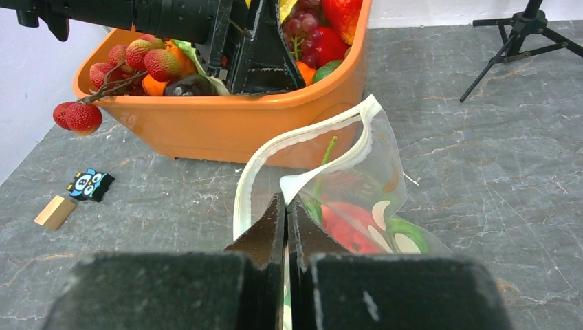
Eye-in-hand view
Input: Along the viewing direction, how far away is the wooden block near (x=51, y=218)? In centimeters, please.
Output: 47.0 centimeters
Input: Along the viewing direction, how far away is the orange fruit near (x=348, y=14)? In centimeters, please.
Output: 36.7 centimeters
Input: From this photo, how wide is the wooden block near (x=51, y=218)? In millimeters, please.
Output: 35 millimeters
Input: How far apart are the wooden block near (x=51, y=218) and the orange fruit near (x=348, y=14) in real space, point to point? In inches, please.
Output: 21.2 inches
